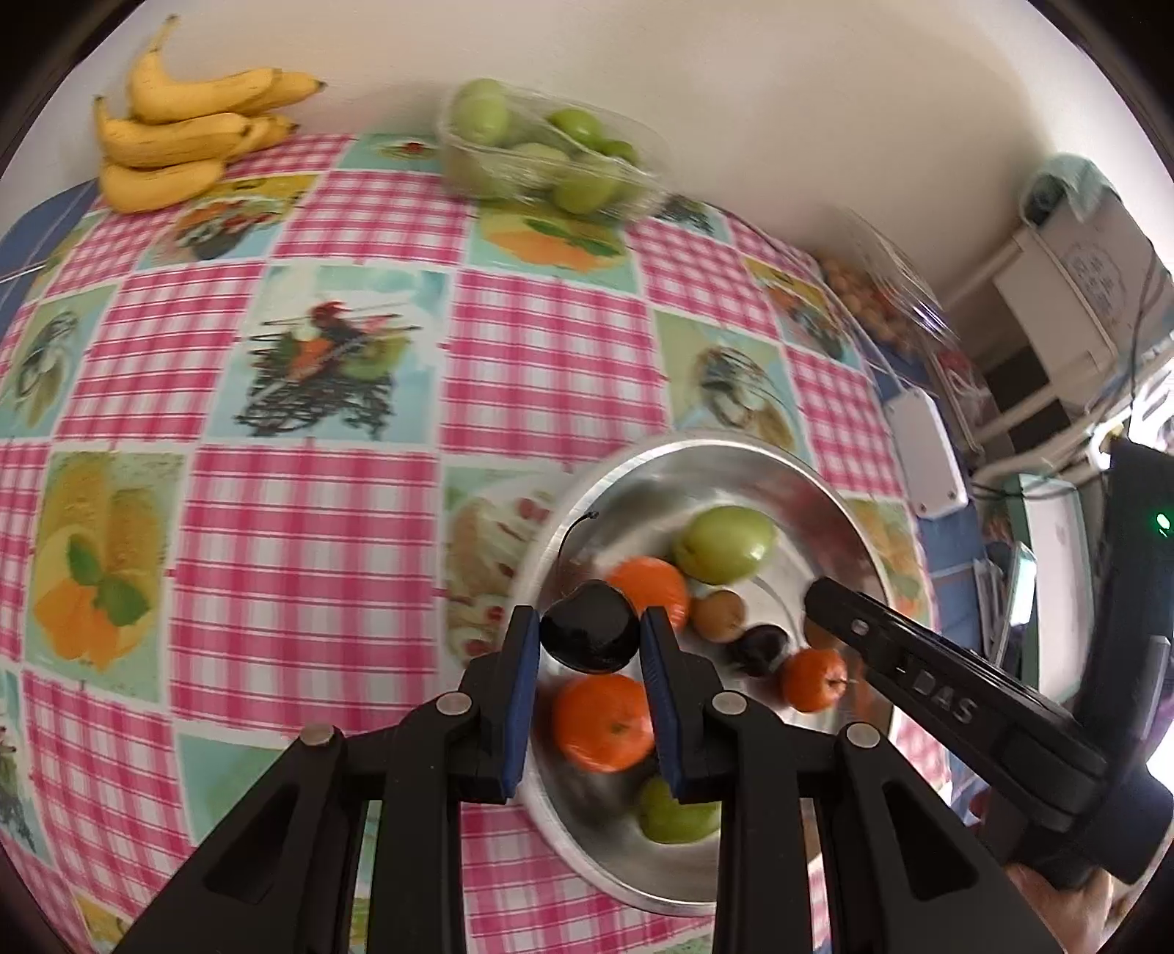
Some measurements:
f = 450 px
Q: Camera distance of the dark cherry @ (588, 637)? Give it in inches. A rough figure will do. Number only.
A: 5
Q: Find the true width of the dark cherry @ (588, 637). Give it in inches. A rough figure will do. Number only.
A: 1
